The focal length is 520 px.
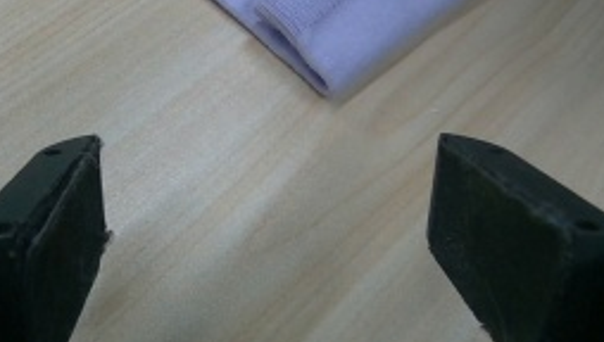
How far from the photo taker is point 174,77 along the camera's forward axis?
0.451 feet

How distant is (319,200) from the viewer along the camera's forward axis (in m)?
0.133

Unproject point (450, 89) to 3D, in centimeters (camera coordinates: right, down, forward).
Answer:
(4.3, -2.4, 15.7)

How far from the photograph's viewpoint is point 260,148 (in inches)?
5.32

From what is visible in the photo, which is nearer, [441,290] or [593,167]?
[441,290]

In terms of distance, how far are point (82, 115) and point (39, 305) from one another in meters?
0.072

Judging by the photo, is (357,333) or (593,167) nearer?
(357,333)

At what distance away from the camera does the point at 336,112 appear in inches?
5.70

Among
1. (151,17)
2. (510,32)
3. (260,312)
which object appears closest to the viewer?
(260,312)

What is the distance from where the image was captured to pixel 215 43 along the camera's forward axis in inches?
5.70

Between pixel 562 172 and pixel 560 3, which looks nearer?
pixel 562 172

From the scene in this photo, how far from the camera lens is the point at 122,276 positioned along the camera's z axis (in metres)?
0.115

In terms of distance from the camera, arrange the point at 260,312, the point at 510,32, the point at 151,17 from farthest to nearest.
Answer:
1. the point at 510,32
2. the point at 151,17
3. the point at 260,312

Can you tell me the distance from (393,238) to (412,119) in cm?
3.6

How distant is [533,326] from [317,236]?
0.061 m

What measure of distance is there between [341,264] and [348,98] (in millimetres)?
47

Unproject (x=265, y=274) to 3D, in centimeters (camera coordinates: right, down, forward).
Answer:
(-0.9, 2.4, 12.3)

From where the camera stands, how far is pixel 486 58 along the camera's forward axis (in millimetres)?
164

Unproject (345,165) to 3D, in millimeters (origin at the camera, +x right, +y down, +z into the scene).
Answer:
(11, -2, 139)

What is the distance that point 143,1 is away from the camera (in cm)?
14.5

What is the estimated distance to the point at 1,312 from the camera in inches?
2.47

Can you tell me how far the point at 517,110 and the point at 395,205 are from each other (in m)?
0.051

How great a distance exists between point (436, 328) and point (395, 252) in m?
0.019
